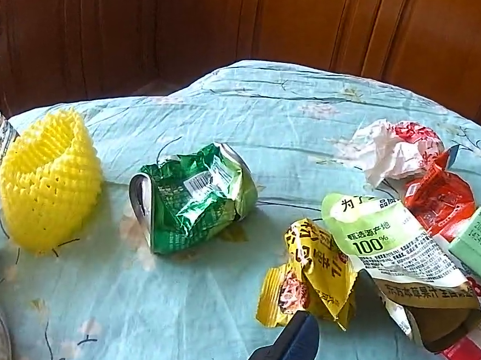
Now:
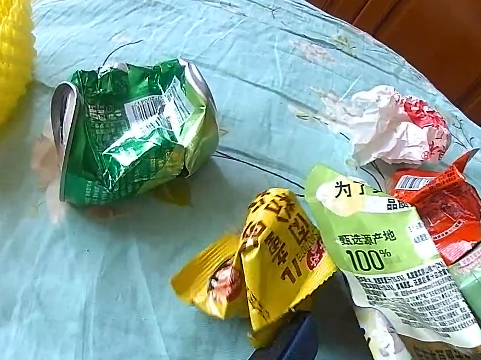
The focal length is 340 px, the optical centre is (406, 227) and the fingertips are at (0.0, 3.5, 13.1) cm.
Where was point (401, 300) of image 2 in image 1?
[397, 266]
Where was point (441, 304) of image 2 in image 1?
[428, 262]
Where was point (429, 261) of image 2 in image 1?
[415, 234]
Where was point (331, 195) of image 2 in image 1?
[340, 211]
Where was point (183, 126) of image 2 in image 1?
[229, 186]
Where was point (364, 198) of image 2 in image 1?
[363, 205]
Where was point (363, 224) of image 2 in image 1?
[365, 223]
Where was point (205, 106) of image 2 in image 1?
[241, 169]
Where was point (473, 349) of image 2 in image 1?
[455, 287]
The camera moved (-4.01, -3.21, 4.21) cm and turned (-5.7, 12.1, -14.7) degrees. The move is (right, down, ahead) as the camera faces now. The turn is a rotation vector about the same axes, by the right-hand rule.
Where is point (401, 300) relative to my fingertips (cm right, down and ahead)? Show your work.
In image 1: (397, 266)
Lens distortion: small
With the camera's turn undone = (397, 266) rotated by (5.7, -12.1, 14.7) degrees = (319, 220)
Disparity in x = 319 - 401 = -82 px
Pixels from centre = 319 - 406 = -87 px
Depth = (focal length * move right - pixels from centre * move ahead) / disparity = (340 * (-4.01) - (-87) * 4.21) / (-82) = (-1363.4 - (-366.27)) / (-82) = -997.13 / (-82) = 12.2 cm
Right of the camera = (x - centre x) * depth / focal length = (401 - 406) * 12.2 / 340 = -0.2 cm
Down from the camera = (y - centre y) * depth / focal length = (300 - 227) * 12.2 / 340 = 2.6 cm
From the fingertips = (right, down, depth) - fingertips = (-0.2, 2.6, 12.2) - (0.0, 3.5, 13.1) = (-0.2, -0.9, -0.9) cm
Between the fingers? maybe
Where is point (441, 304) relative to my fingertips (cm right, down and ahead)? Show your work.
In image 1: (428, 262)
Lens distortion: small
With the camera's turn undone = (428, 262) rotated by (5.7, -12.1, 14.7) degrees = (351, 224)
Disparity in x = 351 - 441 = -90 px
Pixels from centre = 351 - 406 = -55 px
Depth = (focal length * move right - pixels from centre * move ahead) / disparity = (340 * (-4.01) - (-55) * 4.21) / (-90) = (-1363.4 - (-231.55)) / (-90) = -1131.85 / (-90) = 12.6 cm
Right of the camera = (x - centre x) * depth / focal length = (441 - 406) * 12.6 / 340 = 1.3 cm
Down from the camera = (y - centre y) * depth / focal length = (304 - 227) * 12.6 / 340 = 2.9 cm
From the fingertips = (right, down, depth) - fingertips = (1.3, 2.9, 12.6) - (0.0, 3.5, 13.1) = (1.3, -0.6, -0.5) cm
Between the fingers? yes
